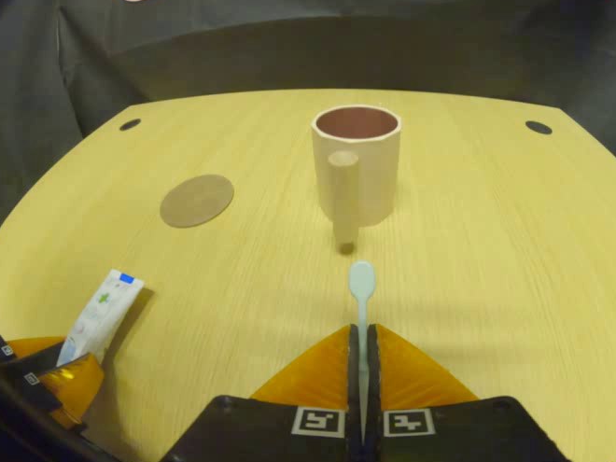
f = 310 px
Quick one: depth of pixel (336, 181)? Tell me briefly. Answer: Approximately 20.0 cm.
If I drew a straight line from pixel (608, 109) to pixel (414, 91), how long would it be? Tell me briefly. Answer: ~47.2 cm
Which is farther from the spot the photo was taken from, pixel (436, 301) or pixel (115, 231)? Tell me briefly. Answer: I'd go with pixel (115, 231).
Give me the depth of pixel (608, 109). Tell me briefly. Answer: Pixel (608, 109) sits about 37.8 cm away.
